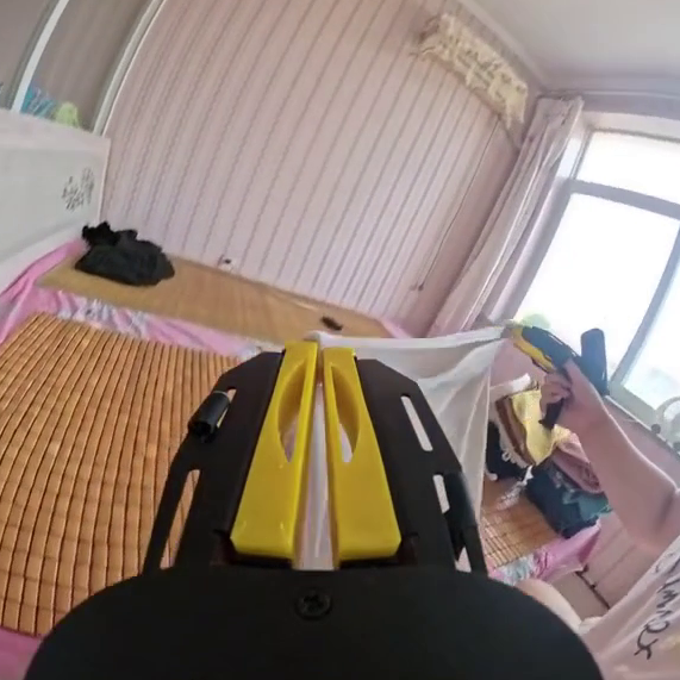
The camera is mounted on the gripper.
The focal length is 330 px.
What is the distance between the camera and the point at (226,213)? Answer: about 2.02 m
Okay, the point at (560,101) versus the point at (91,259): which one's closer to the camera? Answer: the point at (91,259)
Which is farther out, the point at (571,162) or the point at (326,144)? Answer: the point at (571,162)
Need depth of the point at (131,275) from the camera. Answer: about 1.43 m
